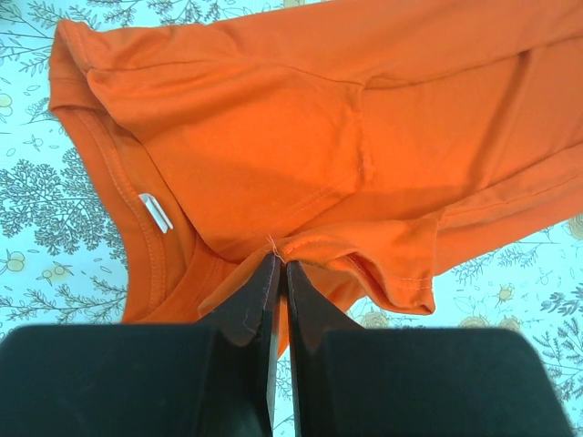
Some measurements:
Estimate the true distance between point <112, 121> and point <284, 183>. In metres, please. 0.137
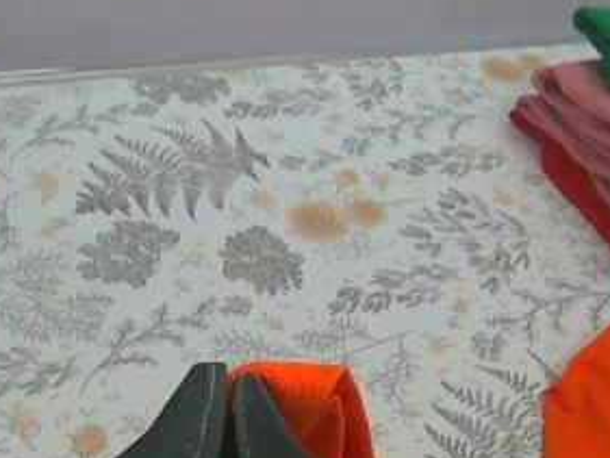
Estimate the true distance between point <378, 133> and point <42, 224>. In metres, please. 0.286
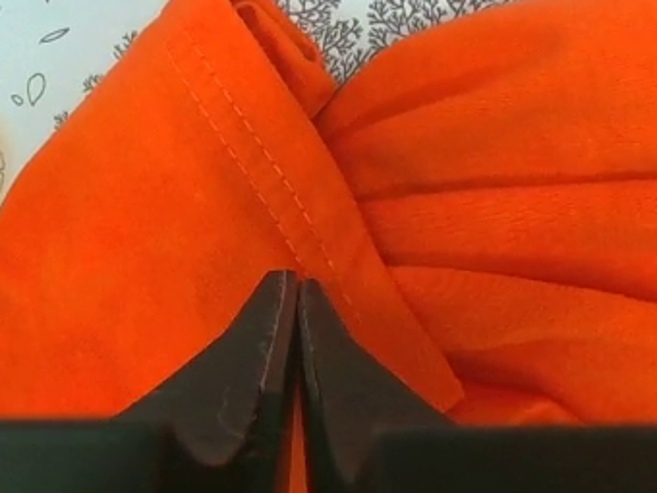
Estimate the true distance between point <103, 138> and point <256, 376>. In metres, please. 0.090
